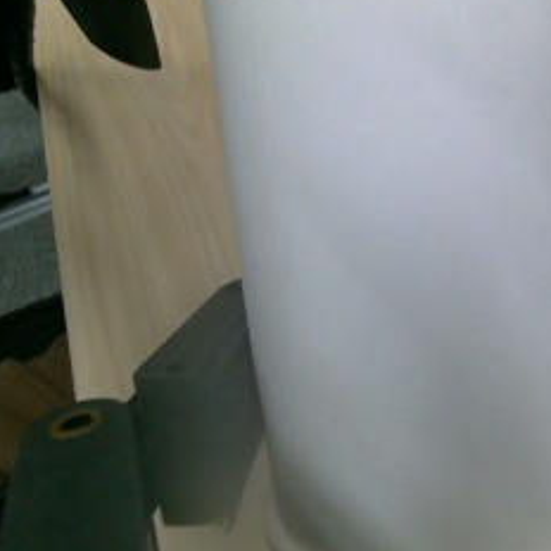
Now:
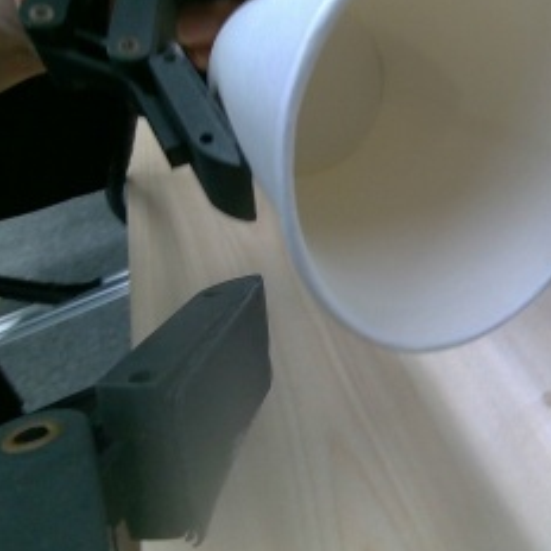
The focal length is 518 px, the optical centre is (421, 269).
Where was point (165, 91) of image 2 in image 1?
moved
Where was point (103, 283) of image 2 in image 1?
[32, 193]
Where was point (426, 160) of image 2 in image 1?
hidden
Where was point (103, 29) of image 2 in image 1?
out of view
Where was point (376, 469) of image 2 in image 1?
hidden
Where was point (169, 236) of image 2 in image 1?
[99, 141]
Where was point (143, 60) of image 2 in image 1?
moved
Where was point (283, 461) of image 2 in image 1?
hidden
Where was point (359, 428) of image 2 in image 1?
hidden
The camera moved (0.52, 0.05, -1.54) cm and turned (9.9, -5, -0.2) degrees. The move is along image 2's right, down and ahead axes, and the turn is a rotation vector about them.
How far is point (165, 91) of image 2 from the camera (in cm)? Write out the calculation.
Same point in image 1: it moved, so can't triangulate
Depth by eye ≈ 11.8 cm
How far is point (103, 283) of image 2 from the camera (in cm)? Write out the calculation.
Same point in image 1: (32, 193)
Lens distortion: small
Corrected for the turn = (32, 193) rotated by (-9.9, 5, 0.2) degrees = (102, 284)
Shift in x = 102 - 103 = -1 px, too small to triangulate
Depth by eye ≈ 122.0 cm
